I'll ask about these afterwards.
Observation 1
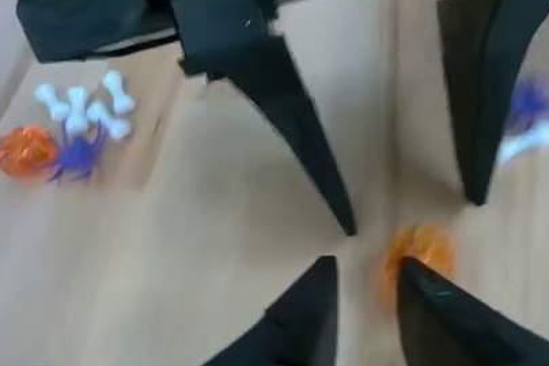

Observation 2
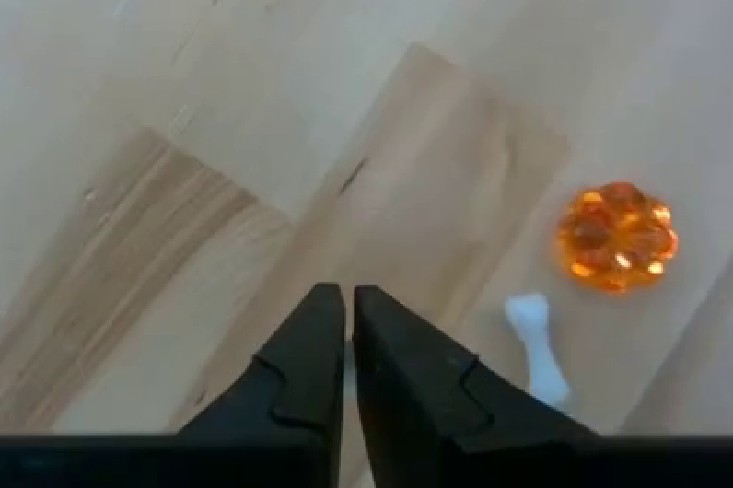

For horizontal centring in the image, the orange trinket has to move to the left.
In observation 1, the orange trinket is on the left.
